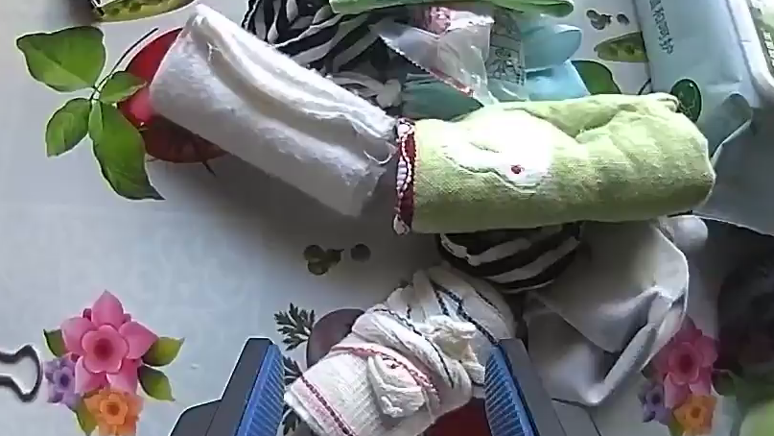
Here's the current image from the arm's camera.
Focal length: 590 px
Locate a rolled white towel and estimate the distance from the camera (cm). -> x=269, y=109, 22 centimeters
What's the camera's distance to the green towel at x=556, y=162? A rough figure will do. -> 19 centimeters.
